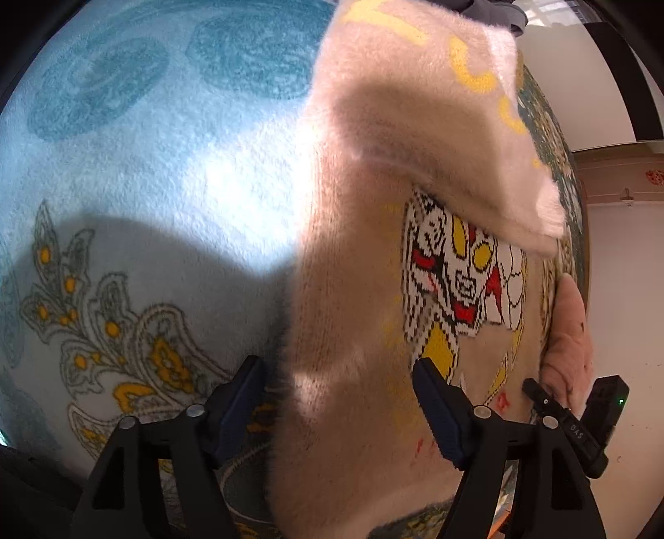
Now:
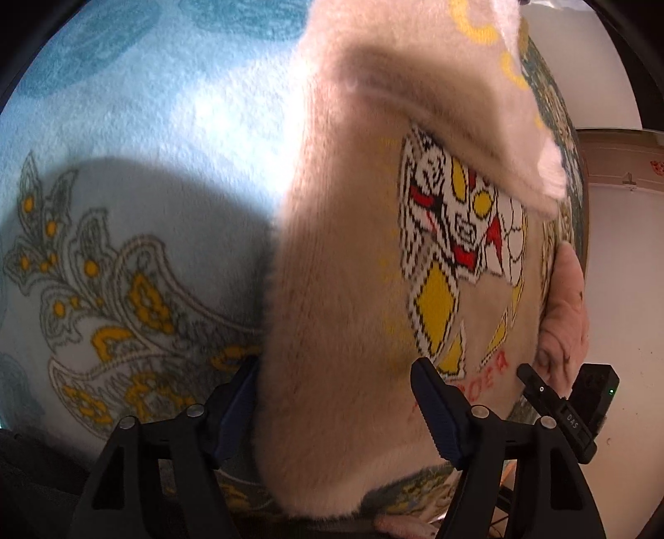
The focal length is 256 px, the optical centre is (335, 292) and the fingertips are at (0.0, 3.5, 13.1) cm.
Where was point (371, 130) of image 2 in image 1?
[375, 198]
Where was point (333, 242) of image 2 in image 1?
[341, 318]
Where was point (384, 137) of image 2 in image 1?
[388, 204]
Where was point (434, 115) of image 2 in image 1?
[435, 179]
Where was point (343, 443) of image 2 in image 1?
[350, 488]
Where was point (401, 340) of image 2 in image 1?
[404, 397]
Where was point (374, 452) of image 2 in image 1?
[379, 494]
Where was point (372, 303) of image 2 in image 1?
[376, 368]
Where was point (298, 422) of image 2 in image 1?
[309, 473]
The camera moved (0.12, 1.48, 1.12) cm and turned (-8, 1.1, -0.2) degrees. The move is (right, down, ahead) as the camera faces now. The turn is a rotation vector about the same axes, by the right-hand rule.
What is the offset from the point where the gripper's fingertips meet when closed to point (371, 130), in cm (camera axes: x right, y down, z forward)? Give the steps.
In image 1: (375, 198)
Lens distortion: too large to triangulate
Estimated depth ≈ 11.2 cm
Right of the camera ≈ 1.8 cm
Down from the camera ≈ -8.4 cm
Offset = (right, down, depth) - fingertips = (1.8, -8.4, 11.2) - (0.0, 3.5, 13.1) = (1.8, -11.9, -1.9) cm
If I closed now, would that point be between the fingertips? no
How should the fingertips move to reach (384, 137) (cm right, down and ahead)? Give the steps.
In image 1: (388, 204)
Lens distortion: too large to triangulate
Estimated depth ≈ 11.6 cm
Right of the camera ≈ 2.6 cm
Down from the camera ≈ -8.3 cm
Offset = (right, down, depth) - fingertips = (2.6, -8.3, 11.6) - (0.0, 3.5, 13.1) = (2.6, -11.8, -1.5) cm
If I closed now, would that point be between the fingertips? no
